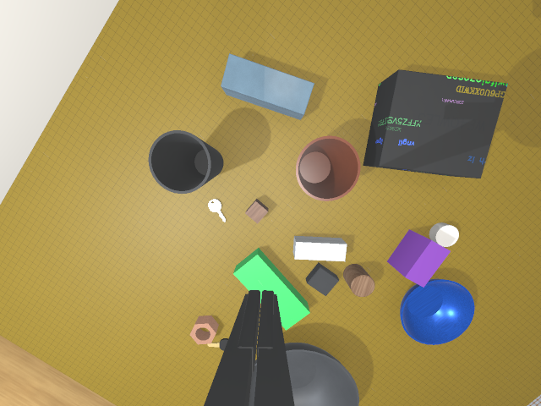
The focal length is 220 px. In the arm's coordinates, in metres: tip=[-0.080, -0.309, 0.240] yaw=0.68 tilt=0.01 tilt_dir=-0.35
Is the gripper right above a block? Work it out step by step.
Block: pixel (257, 211)
Going straight down, the gripper lands at: (268, 208)
Offset right in the image ≈ -0.016 m
Offset up in the image ≈ 0.000 m
Image right, in the arm's axes = (cos(yaw), sin(yaw)) = (cos(0.68), sin(0.68)) = (0.778, 0.629)
Image up, in the arm's axes = (-sin(yaw), cos(yaw)) = (-0.629, 0.778)
Move = offset right * image right + offset up * image up = -0.016 * (0.778, 0.629) + 0.000 * (-0.629, 0.778) = (-0.012, -0.010) m
Target = tip + move = (-0.080, -0.309) + (-0.012, -0.010) = (-0.092, -0.319) m
Distance to move = sqrt((-0.012)^2 + (-0.010)^2) = 0.016 m
Lined up (within 0.02 m)? 0.016 < 0.02, so yes
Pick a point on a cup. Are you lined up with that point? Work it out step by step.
Cup: pixel (328, 168)
Going straight down, the gripper lands at: (268, 208)
Offset right in the image ≈ 0.090 m
Offset up in the image ≈ 0.062 m
Image right, in the arm's axes = (cos(yaw), sin(yaw)) = (cos(0.68), sin(0.68)) = (0.778, 0.629)
Image up, in the arm's axes = (-sin(yaw), cos(yaw)) = (-0.629, 0.778)
Move = offset right * image right + offset up * image up = 0.090 * (0.778, 0.629) + 0.062 * (-0.629, 0.778) = (0.031, 0.105) m
Target = tip + move = (-0.080, -0.309) + (0.031, 0.105) = (-0.049, -0.204) m
Distance to move = sqrt(0.031^2 + 0.105^2) = 0.109 m
Lined up (within 0.02 m)? 0.109 >= 0.02, so no
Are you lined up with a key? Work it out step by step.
Key: pixel (216, 207)
Going straight down, the gripper lands at: (268, 208)
Offset right in the image ≈ -0.081 m
Offset up in the image ≈ 0.001 m
Image right, in the arm's axes = (cos(yaw), sin(yaw)) = (cos(0.68), sin(0.68)) = (0.778, 0.629)
Image up, in the arm's axes = (-sin(yaw), cos(yaw)) = (-0.629, 0.778)
Move = offset right * image right + offset up * image up = -0.081 * (0.778, 0.629) + 0.001 * (-0.629, 0.778) = (-0.064, -0.050) m
Target = tip + move = (-0.080, -0.309) + (-0.064, -0.050) = (-0.144, -0.359) m
Distance to move = sqrt((-0.064)^2 + (-0.050)^2) = 0.081 m
Lined up (within 0.02 m)? 0.081 >= 0.02, so no
